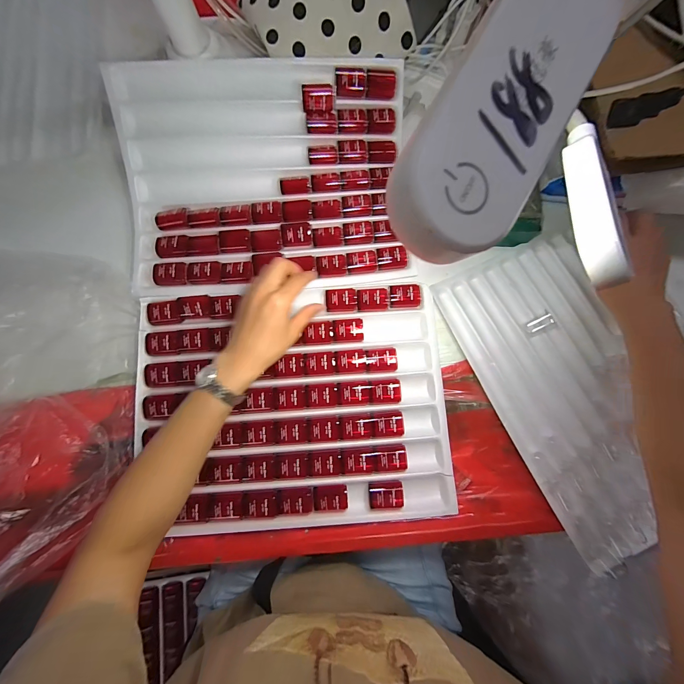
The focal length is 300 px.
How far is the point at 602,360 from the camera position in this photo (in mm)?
393

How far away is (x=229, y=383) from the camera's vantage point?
29.8cm

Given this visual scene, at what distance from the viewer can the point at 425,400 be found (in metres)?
0.39

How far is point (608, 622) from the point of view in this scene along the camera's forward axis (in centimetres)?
49.0

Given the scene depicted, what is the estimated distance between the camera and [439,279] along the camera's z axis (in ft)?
1.37

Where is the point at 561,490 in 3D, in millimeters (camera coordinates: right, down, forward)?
(264, 178, 356)

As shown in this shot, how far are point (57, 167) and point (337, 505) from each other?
631 mm

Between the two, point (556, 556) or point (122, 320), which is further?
point (556, 556)

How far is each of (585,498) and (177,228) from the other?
2.093 ft

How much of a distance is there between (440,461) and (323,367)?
0.19 metres

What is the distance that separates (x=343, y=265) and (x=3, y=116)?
1.955ft

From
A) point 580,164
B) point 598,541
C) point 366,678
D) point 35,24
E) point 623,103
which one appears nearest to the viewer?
point 580,164

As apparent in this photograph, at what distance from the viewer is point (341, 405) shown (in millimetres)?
374

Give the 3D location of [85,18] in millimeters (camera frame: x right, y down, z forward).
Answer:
(-428, -541, 494)

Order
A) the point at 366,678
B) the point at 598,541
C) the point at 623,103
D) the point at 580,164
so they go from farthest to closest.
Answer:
the point at 598,541 > the point at 623,103 > the point at 366,678 > the point at 580,164

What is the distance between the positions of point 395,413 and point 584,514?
24.7 centimetres

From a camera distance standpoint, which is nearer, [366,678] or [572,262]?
[366,678]

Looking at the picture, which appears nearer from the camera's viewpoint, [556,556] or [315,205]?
[315,205]

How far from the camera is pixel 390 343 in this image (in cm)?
39.8

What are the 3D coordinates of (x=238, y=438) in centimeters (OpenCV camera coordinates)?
(-12.8, 11.9, 36.7)

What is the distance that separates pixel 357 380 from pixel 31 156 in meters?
0.60

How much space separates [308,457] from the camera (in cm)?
36.4

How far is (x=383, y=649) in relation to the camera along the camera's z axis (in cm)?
24.0
